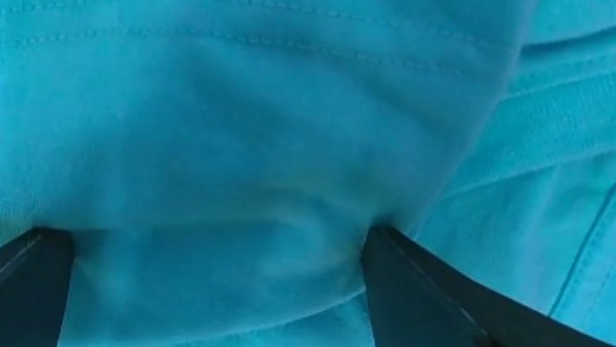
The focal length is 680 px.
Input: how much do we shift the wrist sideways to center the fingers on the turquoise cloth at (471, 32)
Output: 5.0 cm right to line up with the turquoise cloth at (471, 32).
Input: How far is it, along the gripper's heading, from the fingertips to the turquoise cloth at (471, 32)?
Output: Roughly 2.0 cm ahead of the tips.
